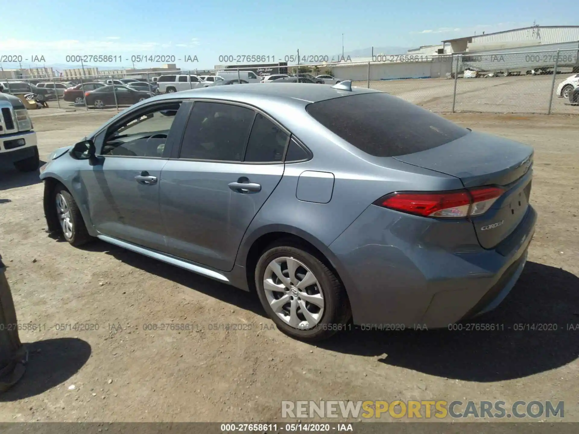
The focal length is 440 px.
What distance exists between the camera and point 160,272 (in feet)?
14.4

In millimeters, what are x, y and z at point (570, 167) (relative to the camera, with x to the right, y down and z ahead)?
(4714, -827, 7410)

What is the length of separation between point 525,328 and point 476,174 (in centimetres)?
135

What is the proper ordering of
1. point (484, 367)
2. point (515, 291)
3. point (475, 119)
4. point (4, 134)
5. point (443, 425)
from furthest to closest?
point (475, 119)
point (4, 134)
point (515, 291)
point (484, 367)
point (443, 425)

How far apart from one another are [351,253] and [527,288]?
1.93 metres

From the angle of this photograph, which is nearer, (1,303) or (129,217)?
(1,303)

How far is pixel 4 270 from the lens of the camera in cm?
276

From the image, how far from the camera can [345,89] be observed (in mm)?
3721

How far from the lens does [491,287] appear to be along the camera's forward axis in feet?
8.54

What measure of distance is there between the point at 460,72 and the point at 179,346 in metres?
46.3

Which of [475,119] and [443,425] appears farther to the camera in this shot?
[475,119]

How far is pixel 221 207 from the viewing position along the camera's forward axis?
3.29 meters

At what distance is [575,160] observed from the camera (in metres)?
7.89

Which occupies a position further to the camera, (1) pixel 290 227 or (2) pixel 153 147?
(2) pixel 153 147

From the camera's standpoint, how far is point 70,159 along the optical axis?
4.70m

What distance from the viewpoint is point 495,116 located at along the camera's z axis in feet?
48.1

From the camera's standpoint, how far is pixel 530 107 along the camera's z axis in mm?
16422

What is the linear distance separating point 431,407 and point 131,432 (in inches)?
66.2

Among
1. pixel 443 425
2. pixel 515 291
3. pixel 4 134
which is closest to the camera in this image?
pixel 443 425

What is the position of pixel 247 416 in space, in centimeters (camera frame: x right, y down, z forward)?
(-24, 114, 252)

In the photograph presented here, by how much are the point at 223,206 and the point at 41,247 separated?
119 inches

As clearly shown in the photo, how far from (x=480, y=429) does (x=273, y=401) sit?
1.14 meters

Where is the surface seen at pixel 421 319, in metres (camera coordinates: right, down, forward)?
(0.80, 0.62, 2.66)
